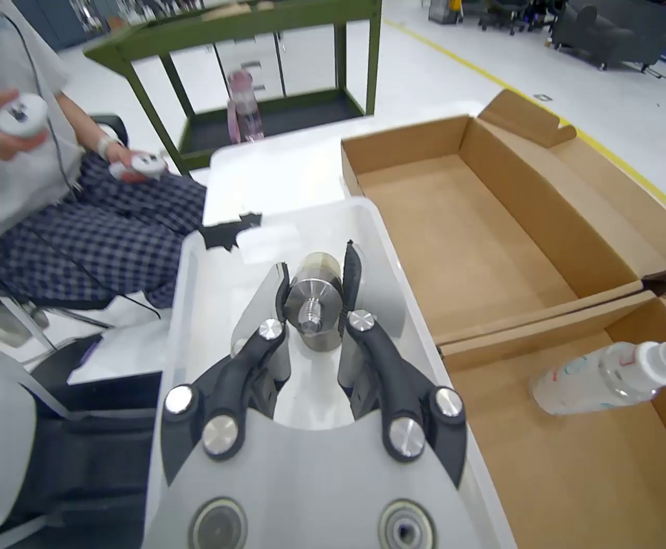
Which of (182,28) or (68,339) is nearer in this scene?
(182,28)

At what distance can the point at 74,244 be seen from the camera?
0.463 metres

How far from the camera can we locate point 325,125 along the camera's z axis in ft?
2.994

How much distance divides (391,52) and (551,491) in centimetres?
365.0

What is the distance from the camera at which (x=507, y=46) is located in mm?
2653

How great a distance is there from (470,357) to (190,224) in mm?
620

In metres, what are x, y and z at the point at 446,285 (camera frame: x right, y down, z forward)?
(0.145, 0.023, 0.289)

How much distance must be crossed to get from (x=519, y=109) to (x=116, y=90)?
3.932m

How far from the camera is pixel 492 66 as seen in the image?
7.421 ft

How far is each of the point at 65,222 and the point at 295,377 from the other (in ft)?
1.879

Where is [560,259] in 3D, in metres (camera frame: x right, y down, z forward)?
(0.278, -0.008, 0.272)

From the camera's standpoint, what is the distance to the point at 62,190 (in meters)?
0.501

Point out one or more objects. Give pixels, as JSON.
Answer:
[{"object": "clear plastic bin", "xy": [386, 246]}]

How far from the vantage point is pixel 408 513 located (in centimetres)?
4.5

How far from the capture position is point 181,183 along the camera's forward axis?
0.606 metres

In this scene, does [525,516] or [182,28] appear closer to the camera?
[525,516]

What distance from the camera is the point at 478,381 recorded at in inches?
9.10

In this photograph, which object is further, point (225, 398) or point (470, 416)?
point (470, 416)
